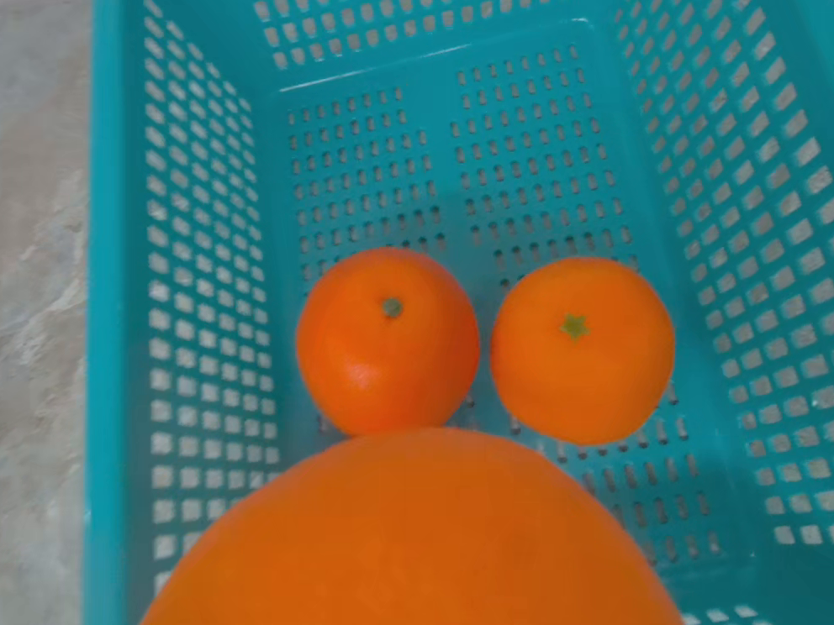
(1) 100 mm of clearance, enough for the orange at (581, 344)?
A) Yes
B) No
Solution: A
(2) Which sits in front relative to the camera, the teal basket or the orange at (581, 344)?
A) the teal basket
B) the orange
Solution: B
